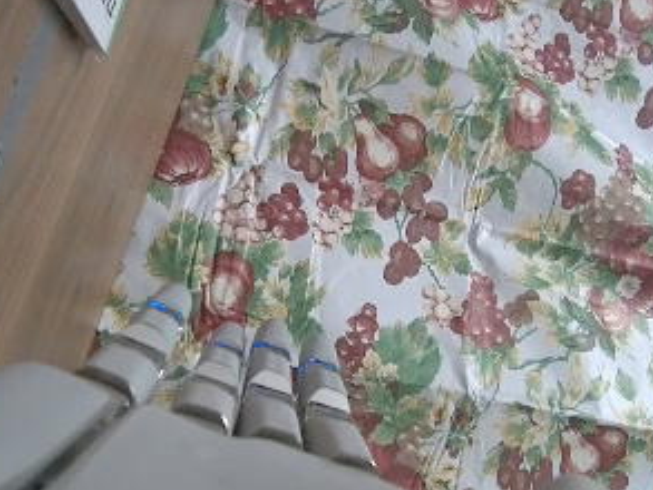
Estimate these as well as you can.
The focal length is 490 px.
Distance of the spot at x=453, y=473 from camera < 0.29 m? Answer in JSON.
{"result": false}

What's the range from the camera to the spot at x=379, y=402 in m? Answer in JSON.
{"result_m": 0.506}

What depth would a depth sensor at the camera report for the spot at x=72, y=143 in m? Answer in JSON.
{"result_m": 0.343}

